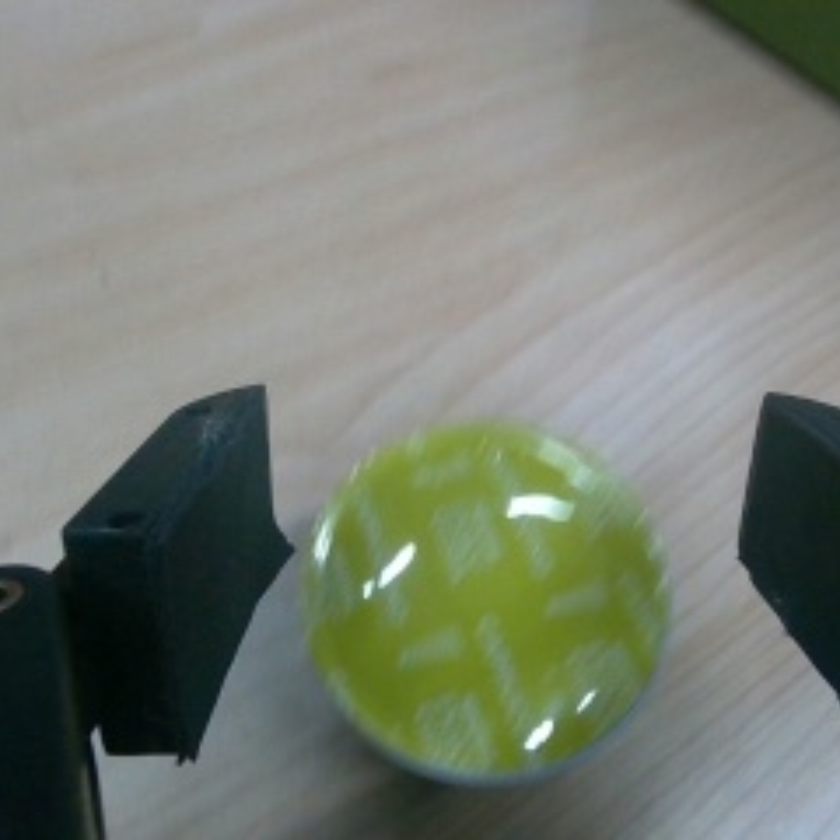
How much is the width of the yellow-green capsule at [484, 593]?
0.051 metres
